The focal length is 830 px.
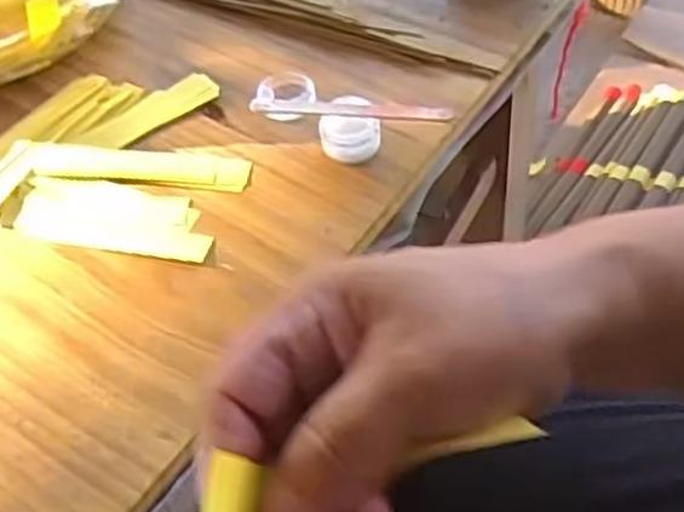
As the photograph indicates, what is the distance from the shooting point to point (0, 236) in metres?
0.500

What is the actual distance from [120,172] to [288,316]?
0.323m

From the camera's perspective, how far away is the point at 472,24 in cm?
56.7

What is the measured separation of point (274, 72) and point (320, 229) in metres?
0.138

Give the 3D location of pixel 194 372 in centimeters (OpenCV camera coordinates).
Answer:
(-7.5, 5.9, 43.5)

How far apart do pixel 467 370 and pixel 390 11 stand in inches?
16.89

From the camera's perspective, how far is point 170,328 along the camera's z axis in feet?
1.485

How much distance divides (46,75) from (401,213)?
0.268 metres

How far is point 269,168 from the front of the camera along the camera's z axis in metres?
0.512

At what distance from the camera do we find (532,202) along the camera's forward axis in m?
0.978

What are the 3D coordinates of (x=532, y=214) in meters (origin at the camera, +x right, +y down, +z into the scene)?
(0.225, -0.049, 0.965)

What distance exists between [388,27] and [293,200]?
16.3 centimetres

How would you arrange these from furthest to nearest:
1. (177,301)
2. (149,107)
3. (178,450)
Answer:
(149,107) > (177,301) > (178,450)

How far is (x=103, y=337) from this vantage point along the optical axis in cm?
45.4

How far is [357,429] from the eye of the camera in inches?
8.18

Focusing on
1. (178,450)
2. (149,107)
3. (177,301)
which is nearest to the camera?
(178,450)

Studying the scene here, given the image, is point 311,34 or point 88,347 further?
point 311,34

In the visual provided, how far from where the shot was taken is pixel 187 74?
0.574 m

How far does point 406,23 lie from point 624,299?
0.387 m

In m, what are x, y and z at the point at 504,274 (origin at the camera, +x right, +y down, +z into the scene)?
(0.045, 0.005, 0.226)

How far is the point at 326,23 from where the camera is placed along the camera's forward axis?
22.80 inches

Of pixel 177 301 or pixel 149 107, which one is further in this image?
pixel 149 107
